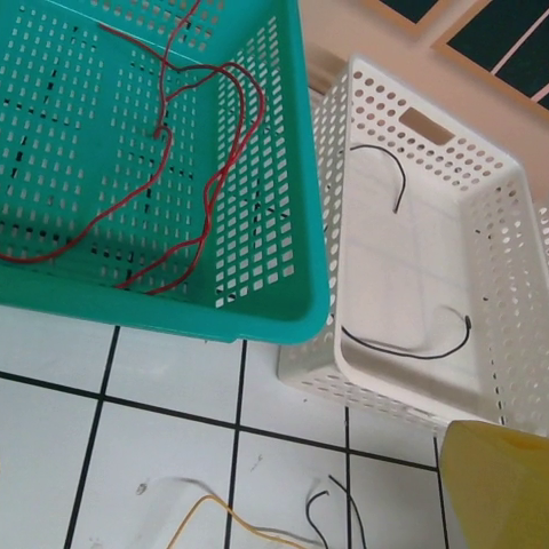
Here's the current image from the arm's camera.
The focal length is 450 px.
How far do I shift left or right to line up with the teal basket @ [134, 303]?
[1] right: 3.8 centimeters
[2] left: 3.8 centimeters
[2] left: 3.8 centimeters
if the hand moves 5 centimeters straight ahead, does it still fall short of the teal basket @ [134, 303]
[1] No
[2] Yes
[2] Yes
